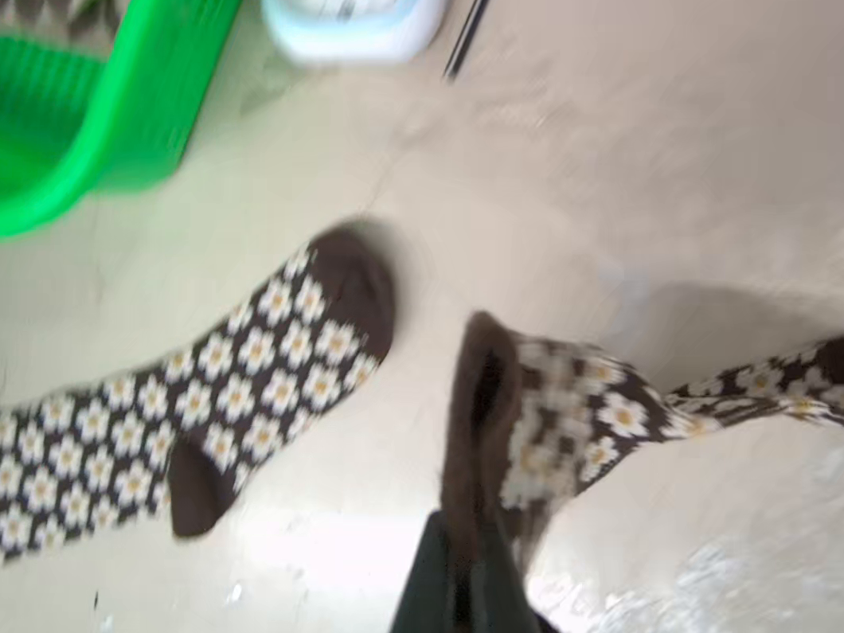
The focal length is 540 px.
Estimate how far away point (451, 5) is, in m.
0.314
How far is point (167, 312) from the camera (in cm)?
32.1
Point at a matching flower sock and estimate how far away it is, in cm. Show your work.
Pixel: (133, 444)
Opposite edges: (137, 369), (217, 518)
Span in the image = √((217 - 137)² + (518 - 369)²) = 169 px
Actual span ≈ 9.4 cm
Depth = focal length · actual span / span in the image = 540 · 9.4 / 169 = 30.0 cm
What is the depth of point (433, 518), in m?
0.091
